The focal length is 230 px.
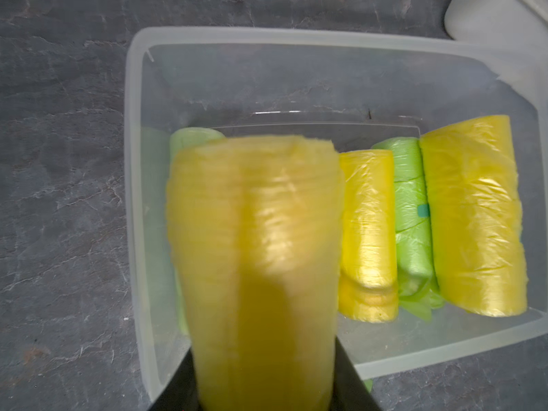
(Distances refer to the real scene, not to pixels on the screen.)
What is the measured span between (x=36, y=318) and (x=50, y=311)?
0.035 ft

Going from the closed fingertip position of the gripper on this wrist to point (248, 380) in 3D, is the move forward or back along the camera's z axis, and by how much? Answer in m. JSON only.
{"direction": "back", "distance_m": 0.043}

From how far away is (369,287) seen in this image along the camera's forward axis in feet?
0.63

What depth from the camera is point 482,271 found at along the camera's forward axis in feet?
0.56

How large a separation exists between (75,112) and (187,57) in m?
0.14

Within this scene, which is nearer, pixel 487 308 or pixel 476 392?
pixel 487 308

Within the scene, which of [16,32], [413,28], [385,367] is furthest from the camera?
[413,28]

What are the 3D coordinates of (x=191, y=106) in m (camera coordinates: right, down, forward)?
(-0.077, -0.087, 0.208)

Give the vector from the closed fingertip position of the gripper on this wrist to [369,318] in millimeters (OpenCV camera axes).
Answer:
(82, 38, 98)

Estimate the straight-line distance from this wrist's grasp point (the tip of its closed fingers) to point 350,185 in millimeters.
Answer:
130

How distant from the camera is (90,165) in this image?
191 mm

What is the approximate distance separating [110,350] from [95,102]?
7.98 inches

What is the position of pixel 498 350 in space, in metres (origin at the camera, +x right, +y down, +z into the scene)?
(0.266, 0.162, 0.290)

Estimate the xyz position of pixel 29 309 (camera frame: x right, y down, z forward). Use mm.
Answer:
(-203, 81, 183)

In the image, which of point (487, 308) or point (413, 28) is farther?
point (413, 28)

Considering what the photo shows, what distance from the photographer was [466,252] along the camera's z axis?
0.579ft

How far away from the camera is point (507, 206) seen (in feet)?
0.54

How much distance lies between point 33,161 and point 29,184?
0.02m

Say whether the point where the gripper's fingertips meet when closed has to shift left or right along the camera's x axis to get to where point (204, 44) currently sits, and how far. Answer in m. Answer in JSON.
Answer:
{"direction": "left", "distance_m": 0.035}

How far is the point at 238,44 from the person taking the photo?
5.07 inches

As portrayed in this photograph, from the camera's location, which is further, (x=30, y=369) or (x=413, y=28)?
(x=413, y=28)

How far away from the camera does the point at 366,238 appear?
18.9cm

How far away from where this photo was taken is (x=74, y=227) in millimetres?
189

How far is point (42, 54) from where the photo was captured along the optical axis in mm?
182

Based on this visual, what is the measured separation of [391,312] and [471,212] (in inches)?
3.68

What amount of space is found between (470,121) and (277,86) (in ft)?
0.52

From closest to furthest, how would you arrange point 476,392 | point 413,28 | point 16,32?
point 16,32 < point 413,28 < point 476,392
